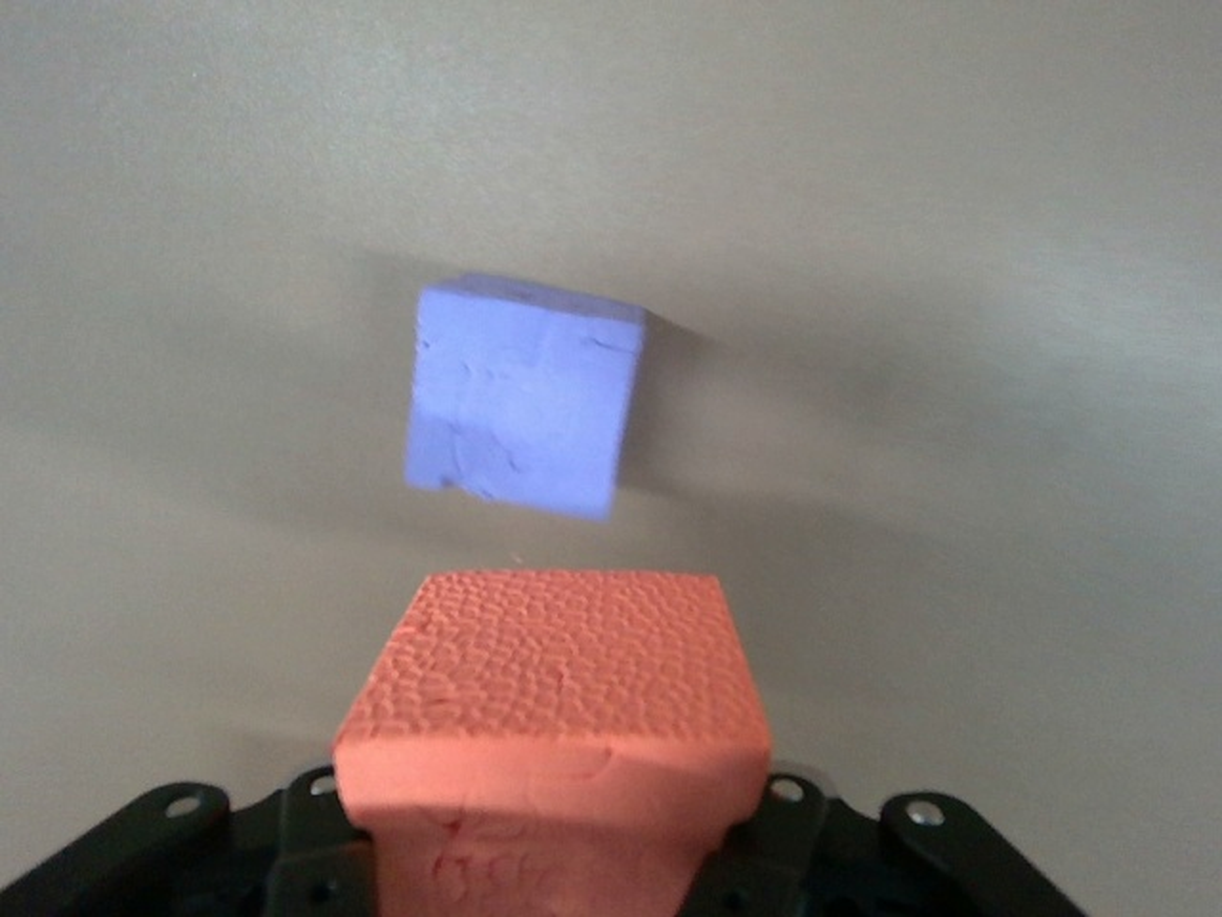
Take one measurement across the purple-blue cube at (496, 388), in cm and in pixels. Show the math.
Physical span ≈ 6.1 cm
Edges: (412, 373), (626, 413)
Span in pixels = √((626 − 412)² + (413 − 373)²) = 218 px
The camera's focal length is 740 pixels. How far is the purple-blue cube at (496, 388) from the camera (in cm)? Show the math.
Depth = focal length × physical span ÷ span in pixels = 740 × 6.1 ÷ 218 = 20.7 cm
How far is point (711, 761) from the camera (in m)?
0.10
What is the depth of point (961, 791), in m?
0.31
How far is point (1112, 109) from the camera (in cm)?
23.1
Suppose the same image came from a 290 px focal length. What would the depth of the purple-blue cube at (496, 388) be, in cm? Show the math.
Depth = focal length × physical span ÷ span in pixels = 290 × 6.1 ÷ 218 = 8.1 cm
